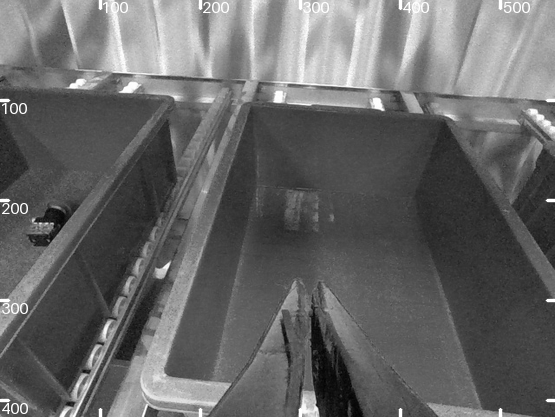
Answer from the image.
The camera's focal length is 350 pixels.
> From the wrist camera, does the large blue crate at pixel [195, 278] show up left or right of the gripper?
left
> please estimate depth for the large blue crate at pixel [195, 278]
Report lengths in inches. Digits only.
12.7
